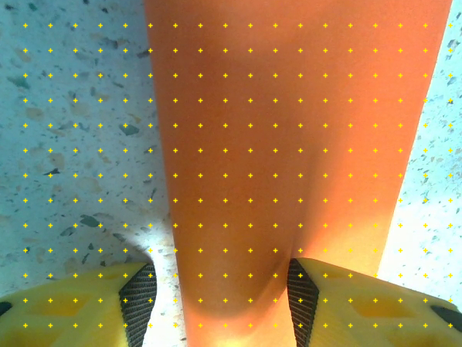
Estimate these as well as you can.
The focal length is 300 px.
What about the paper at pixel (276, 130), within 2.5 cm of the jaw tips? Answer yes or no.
no
